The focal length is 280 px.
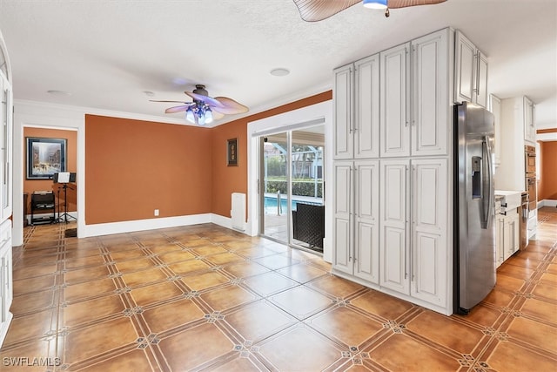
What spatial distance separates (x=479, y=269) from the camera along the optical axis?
2666mm

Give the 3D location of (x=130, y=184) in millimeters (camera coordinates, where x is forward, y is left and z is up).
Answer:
(6027, 3144, 37)

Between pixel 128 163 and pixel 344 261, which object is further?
pixel 128 163

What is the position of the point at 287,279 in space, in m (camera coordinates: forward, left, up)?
(3.37, -0.11, -1.10)

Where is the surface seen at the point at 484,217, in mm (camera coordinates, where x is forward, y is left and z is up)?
(2676, -1936, -295)

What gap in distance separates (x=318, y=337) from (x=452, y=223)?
4.96 ft

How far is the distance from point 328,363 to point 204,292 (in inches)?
61.9

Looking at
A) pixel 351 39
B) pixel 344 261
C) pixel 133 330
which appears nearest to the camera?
pixel 133 330

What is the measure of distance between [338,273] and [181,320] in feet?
6.19

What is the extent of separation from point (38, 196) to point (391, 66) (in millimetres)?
7918

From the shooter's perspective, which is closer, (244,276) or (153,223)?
(244,276)

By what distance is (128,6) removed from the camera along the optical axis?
2.17m

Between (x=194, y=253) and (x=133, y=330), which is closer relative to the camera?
(x=133, y=330)

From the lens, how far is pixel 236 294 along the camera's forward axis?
2949 millimetres

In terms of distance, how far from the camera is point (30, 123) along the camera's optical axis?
5004 millimetres

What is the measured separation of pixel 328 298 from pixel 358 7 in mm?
2580

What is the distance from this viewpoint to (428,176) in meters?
2.60

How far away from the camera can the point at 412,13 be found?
2264 millimetres

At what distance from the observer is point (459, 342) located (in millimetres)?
2090

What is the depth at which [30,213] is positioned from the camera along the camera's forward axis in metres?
6.80

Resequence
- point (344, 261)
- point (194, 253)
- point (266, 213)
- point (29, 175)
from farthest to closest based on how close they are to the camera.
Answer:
point (29, 175) → point (266, 213) → point (194, 253) → point (344, 261)

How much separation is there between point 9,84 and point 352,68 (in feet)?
10.8

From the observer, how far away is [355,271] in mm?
3262
